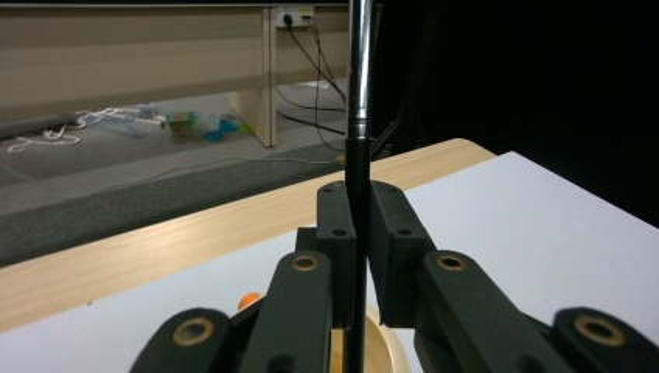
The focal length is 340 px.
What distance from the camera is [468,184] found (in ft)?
1.524

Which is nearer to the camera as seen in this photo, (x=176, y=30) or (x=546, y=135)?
(x=546, y=135)

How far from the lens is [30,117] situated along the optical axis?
3.810ft

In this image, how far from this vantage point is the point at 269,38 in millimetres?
1360

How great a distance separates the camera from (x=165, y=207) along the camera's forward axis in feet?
4.395

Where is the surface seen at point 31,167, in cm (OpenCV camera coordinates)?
(-130.3, -8.7, 146.4)

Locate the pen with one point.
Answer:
(358, 117)

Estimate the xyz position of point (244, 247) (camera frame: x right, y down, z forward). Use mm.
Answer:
(-92, 67, 368)

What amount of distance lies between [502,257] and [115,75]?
1.363m

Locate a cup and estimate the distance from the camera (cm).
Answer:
[389, 342], 17.0 cm

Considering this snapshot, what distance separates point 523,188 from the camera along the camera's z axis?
1.530 feet

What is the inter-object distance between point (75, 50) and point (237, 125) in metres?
0.817

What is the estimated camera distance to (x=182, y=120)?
1740 mm

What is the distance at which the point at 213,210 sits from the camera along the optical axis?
0.411m

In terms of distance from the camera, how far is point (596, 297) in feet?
1.074

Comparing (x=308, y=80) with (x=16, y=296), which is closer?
(x=16, y=296)

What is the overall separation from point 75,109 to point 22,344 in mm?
1253

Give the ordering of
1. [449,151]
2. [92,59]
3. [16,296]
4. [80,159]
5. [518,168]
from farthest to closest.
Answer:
[80,159] → [92,59] → [449,151] → [518,168] → [16,296]

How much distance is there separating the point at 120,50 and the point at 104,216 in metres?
0.612
